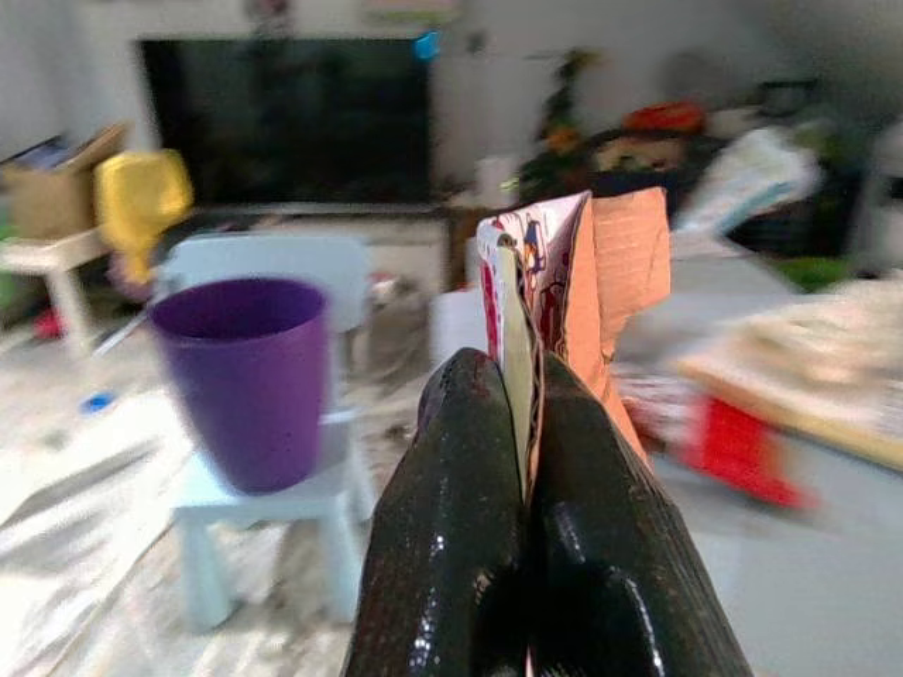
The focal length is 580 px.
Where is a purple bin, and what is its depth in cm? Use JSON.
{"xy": [243, 342], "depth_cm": 82.3}
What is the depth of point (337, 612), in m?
1.05
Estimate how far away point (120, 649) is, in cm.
101.4
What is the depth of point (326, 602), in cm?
109.3
